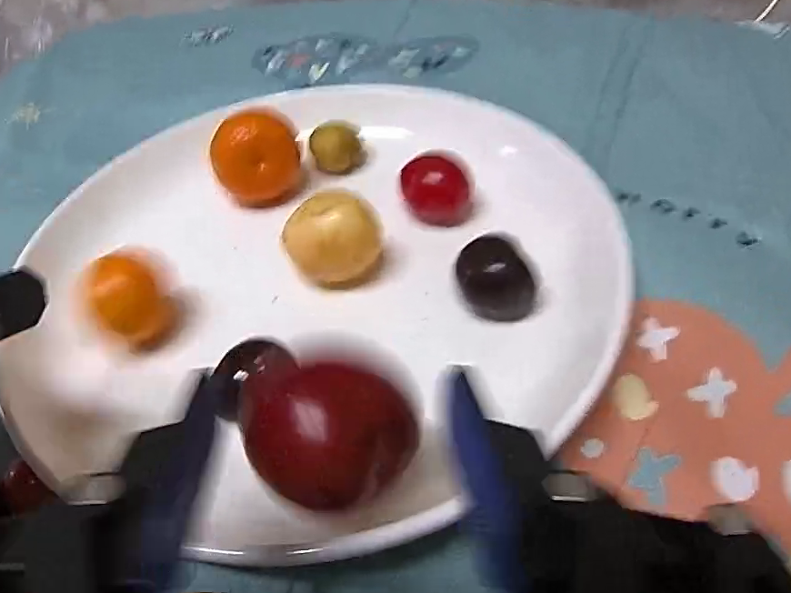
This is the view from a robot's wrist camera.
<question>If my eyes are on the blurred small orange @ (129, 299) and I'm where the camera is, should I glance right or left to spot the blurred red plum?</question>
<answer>Right</answer>
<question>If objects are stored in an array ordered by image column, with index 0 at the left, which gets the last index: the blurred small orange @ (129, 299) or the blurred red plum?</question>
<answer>The blurred red plum</answer>
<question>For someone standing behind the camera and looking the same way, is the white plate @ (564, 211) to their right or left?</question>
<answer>Right</answer>
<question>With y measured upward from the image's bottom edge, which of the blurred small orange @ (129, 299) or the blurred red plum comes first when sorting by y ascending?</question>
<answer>The blurred red plum</answer>
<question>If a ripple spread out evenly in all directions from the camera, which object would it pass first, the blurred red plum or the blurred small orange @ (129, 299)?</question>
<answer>The blurred red plum</answer>
